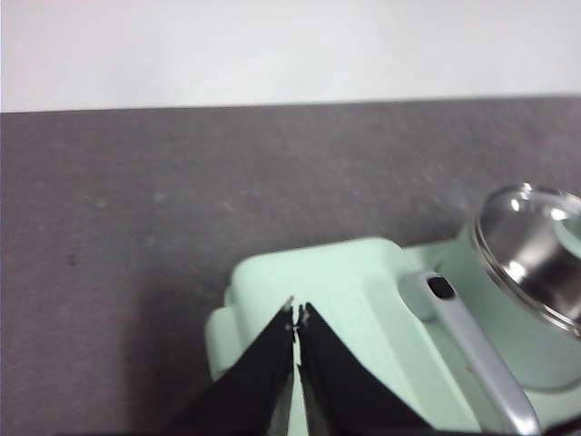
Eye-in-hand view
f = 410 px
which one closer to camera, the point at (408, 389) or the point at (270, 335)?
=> The point at (270, 335).
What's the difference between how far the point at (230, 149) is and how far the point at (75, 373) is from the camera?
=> 24.5 centimeters.
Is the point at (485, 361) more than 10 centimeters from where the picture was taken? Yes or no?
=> Yes.
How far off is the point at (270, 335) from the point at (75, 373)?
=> 32.3 centimeters.
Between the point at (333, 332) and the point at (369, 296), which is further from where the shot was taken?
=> The point at (369, 296).
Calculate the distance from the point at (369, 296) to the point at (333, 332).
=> 24.7 centimeters.
